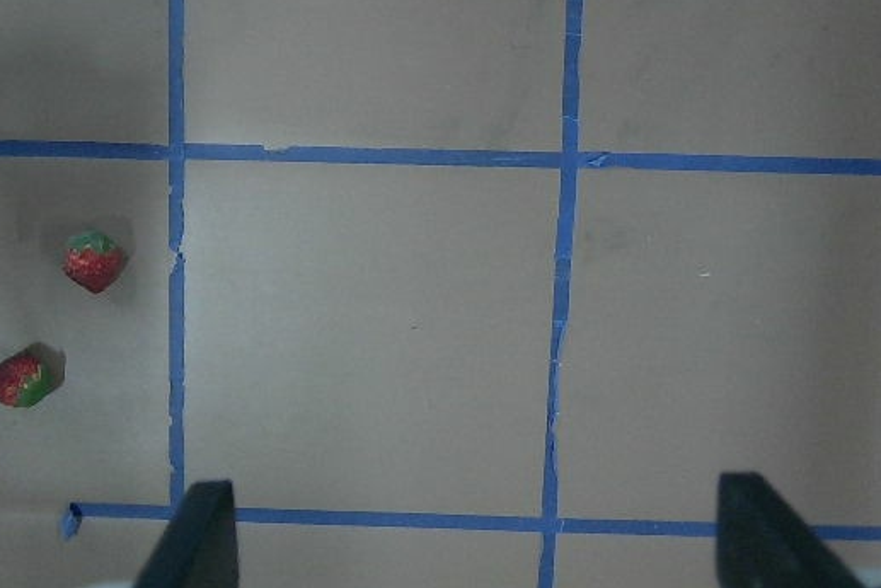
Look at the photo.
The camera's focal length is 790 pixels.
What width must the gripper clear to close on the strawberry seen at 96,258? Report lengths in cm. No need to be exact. My estimate is 3 centimeters.
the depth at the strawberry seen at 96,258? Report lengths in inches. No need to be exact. 19 inches, roughly.
